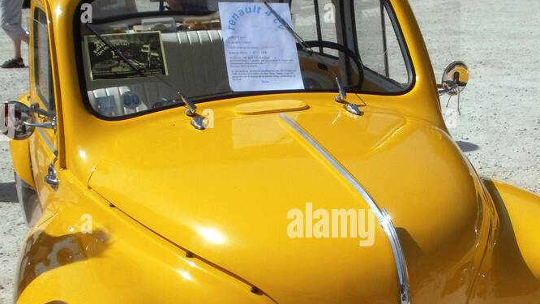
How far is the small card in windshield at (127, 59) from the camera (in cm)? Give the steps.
Edges: (89, 33), (164, 78)
True size ≈ 37.3 cm
Size in pixels = √((164 - 89)² + (78 - 33)²) = 87 px
Focal length ≈ 800 px
Distance = focal length · true size / size in pixels = 800 · 37.3 / 87 = 343.0 cm
